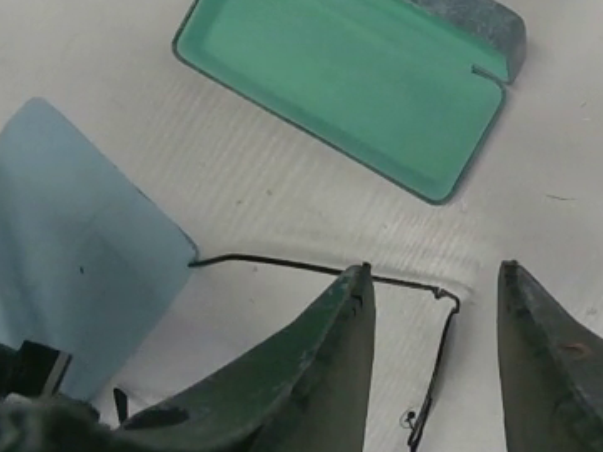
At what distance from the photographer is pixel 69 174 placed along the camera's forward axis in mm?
412

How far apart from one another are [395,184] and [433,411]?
0.371 ft

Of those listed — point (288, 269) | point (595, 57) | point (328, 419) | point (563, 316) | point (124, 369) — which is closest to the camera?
point (328, 419)

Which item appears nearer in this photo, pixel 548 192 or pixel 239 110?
pixel 548 192

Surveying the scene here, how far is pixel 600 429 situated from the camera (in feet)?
0.208

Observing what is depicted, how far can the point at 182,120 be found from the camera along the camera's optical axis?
1.289 feet

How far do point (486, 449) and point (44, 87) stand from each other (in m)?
0.300

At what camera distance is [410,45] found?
0.351 m

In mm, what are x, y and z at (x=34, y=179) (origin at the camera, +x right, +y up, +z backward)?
(-139, 26, -418)

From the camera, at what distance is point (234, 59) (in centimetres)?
38.2

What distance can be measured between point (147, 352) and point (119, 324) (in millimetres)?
21

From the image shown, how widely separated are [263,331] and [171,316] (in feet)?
0.164

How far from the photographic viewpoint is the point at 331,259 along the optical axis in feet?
1.207

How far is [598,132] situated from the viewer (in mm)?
328

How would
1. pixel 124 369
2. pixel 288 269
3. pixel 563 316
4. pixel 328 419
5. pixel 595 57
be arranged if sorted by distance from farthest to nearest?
pixel 124 369 → pixel 288 269 → pixel 595 57 → pixel 563 316 → pixel 328 419

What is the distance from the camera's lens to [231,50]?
0.383 meters

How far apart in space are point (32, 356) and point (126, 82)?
167mm

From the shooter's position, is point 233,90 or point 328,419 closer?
point 328,419

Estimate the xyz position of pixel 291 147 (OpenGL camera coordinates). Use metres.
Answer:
(-0.003, 0.040, -0.375)

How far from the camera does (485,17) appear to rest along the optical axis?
264mm

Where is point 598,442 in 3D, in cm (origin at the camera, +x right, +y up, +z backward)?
(2.5, -1.9, -5.8)

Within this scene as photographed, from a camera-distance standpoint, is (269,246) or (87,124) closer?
(269,246)
